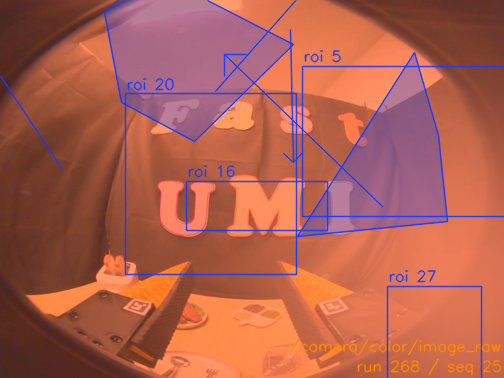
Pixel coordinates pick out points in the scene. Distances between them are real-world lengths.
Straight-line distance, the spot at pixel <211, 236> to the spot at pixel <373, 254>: 82.1 centimetres.
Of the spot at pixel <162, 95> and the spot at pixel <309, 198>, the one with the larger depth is the spot at pixel <162, 95>.
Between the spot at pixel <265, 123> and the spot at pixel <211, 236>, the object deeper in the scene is the spot at pixel <265, 123>.
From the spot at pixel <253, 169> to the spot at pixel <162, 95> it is 94.9 centimetres.
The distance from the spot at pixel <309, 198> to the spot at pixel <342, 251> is 33.6 centimetres.
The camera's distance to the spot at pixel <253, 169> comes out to 79.9 centimetres.
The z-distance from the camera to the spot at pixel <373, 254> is 65.9 centimetres.
